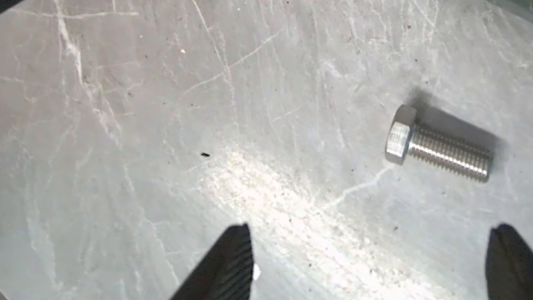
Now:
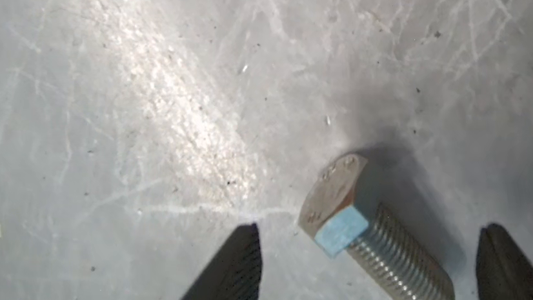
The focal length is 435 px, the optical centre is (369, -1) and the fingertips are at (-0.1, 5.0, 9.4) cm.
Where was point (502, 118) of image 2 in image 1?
[466, 46]
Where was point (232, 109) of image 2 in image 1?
[335, 128]
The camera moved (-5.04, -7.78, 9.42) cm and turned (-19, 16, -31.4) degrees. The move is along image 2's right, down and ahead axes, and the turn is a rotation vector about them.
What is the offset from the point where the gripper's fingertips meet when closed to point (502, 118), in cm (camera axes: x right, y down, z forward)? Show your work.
Match in image 1: (466, 46)
Lens distortion: small
Corrected for the turn = (466, 46) rotated by (19, -16, 31.4) degrees = (349, -82)
Parallax in y = -82 - 118 = -200 px
Pixels from centre = -82 - (-1) = -81 px
Depth = (focal length × move down - pixels from centre × move ahead) / parallax = (435 × (-7.78) - (-81) × 9.42) / (-200) = (-3384.3 - (-763.02)) / (-200) = -2621.28 / (-200) = 13.1 cm
Right of the camera ≈ 4.0 cm
Down from the camera ≈ 3.3 cm
Offset = (right, down, depth) - fingertips = (4.0, 3.3, 13.1) - (-0.1, 5.0, 9.4) = (4.1, -1.7, 3.7) cm
Between the fingers? no
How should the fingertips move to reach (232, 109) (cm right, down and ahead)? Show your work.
Match in image 1: (335, 128)
Lens distortion: small
Corrected for the turn = (335, 128) rotated by (19, -16, 31.4) degrees = (188, -82)
Parallax in y = -82 - 109 = -191 px
Pixels from centre = -82 - (-1) = -81 px
Depth = (focal length × move down - pixels from centre × move ahead) / parallax = (435 × (-7.78) - (-81) × 9.42) / (-191) = (-3384.3 - (-763.02)) / (-191) = -2621.28 / (-191) = 13.7 cm
Right of the camera ≈ -4.3 cm
Down from the camera ≈ 3.2 cm
Offset = (right, down, depth) - fingertips = (-4.3, 3.2, 13.7) - (-0.1, 5.0, 9.4) = (-4.2, -1.8, 4.3) cm
Between the fingers? no
